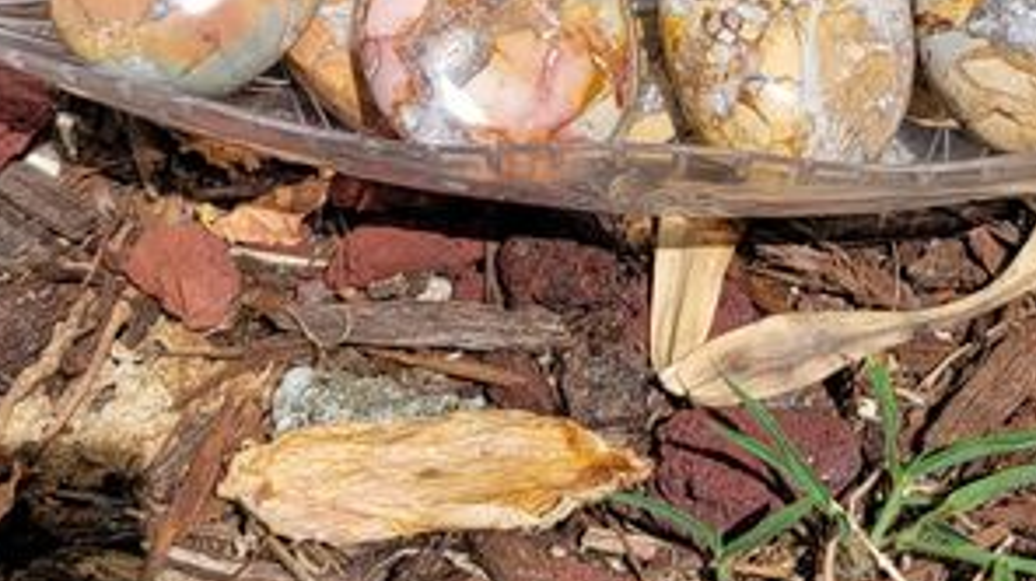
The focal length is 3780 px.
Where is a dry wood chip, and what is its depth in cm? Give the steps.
Pixel: (425, 477)
Endpoints: (218, 491), (645, 463)
Size in pixels = √((645 - 218)² + (491 - 463)²) = 428 px
Physical size ≈ 8.8 cm
Distance from the camera = focal length × physical size / size in pixels = 3780 × 8.8 / 428 = 77.7 cm
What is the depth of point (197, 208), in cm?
82.0
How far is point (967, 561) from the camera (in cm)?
77.7
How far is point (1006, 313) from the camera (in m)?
0.813
